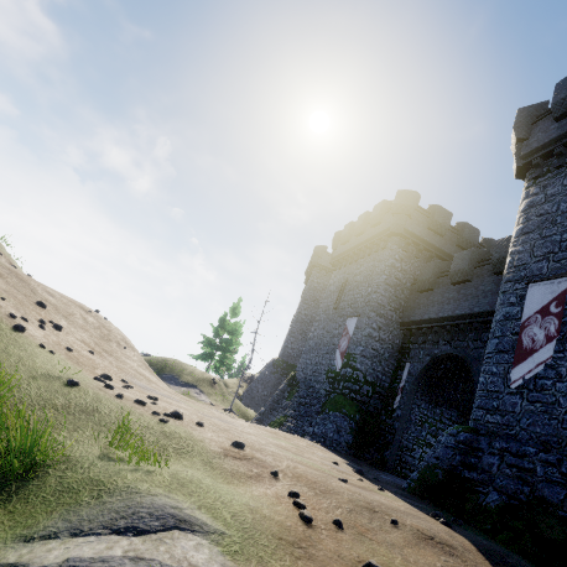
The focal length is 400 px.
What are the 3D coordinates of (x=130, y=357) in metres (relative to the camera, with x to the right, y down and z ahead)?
(-6.16, 3.01, 16.62)

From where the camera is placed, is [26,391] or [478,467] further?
[478,467]

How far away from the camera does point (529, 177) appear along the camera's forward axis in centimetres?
1631

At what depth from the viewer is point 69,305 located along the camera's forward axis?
1685 centimetres

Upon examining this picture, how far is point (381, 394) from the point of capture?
78.4ft

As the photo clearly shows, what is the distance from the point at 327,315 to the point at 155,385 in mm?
18619

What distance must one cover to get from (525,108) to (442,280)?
31.8 feet

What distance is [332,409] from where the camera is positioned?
2237cm

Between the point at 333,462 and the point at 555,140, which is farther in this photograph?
the point at 555,140

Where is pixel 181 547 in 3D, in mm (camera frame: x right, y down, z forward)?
(-959, 2522, 3879)

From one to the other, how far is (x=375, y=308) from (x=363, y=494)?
17410mm

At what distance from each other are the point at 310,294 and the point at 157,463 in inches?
1946

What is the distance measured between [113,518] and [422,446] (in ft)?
67.7

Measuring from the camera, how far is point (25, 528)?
161 inches

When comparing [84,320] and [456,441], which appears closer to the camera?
[456,441]

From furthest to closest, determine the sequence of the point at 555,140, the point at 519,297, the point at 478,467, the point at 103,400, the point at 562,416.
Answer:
the point at 555,140
the point at 519,297
the point at 478,467
the point at 562,416
the point at 103,400

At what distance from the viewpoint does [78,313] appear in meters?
16.5

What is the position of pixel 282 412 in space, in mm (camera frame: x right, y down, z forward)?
(47, 9309, 28624)

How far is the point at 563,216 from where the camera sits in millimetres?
13657

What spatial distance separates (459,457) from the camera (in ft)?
41.4

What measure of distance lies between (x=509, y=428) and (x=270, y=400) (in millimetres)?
21776

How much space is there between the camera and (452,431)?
44.0 ft

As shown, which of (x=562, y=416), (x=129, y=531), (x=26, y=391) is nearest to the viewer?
(x=129, y=531)
